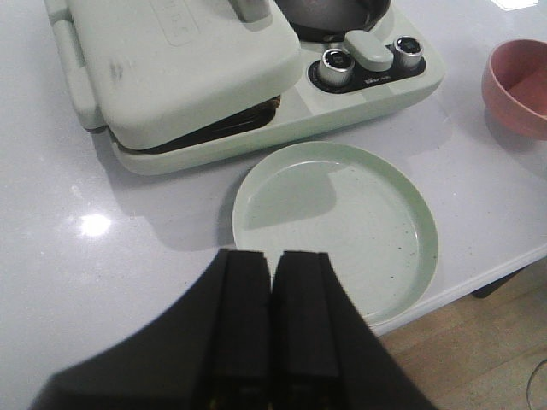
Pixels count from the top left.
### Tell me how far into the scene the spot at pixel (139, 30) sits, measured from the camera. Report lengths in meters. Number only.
0.345

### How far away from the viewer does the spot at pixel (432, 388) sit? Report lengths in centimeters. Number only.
104.5

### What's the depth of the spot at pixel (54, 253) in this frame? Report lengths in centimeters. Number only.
35.2

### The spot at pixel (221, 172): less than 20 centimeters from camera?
no

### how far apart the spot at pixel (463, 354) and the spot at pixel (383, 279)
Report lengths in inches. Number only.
35.8

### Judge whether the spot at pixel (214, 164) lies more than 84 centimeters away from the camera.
no

